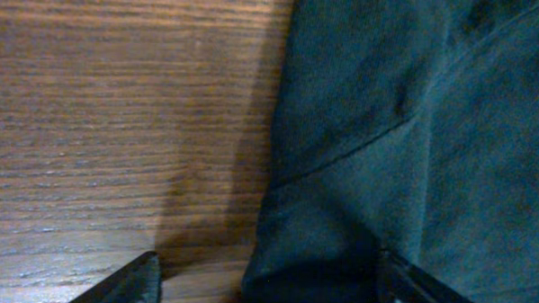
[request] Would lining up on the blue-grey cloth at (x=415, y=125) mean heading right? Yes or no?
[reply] Yes.
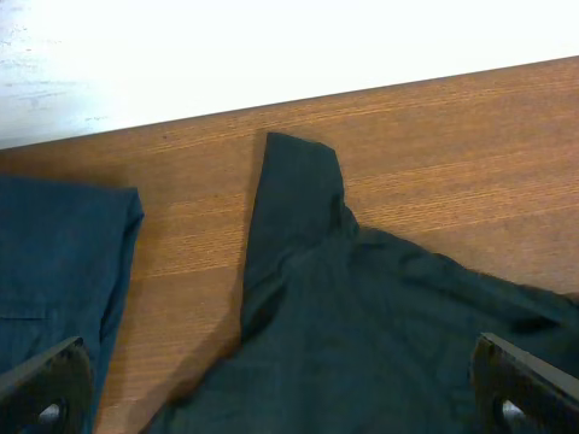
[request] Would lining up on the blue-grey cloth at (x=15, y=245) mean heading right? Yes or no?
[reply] No.
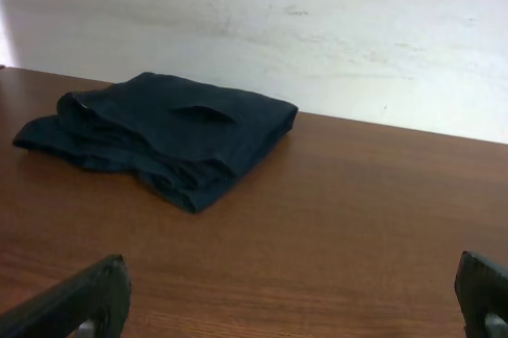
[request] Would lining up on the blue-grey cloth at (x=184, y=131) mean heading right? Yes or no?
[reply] No.
